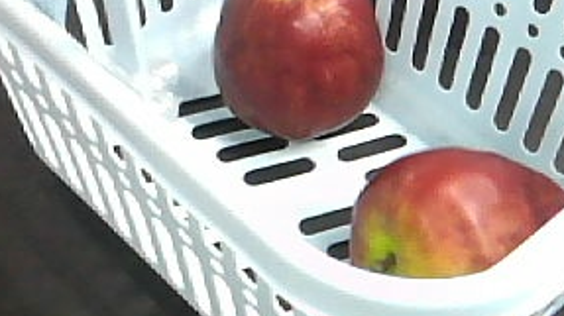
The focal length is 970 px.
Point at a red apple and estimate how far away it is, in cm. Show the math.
Pixel: (297, 48)
Opposite edges: (215, 39), (382, 39)
Size in pixels = 382 - 215 = 167 px
Real size ≈ 7.1 cm
Distance = focal length × real size / size in pixels = 970 × 7.1 / 167 = 41.2 cm
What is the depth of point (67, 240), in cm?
41.5
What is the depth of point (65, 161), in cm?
38.0
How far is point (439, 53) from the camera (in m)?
0.429
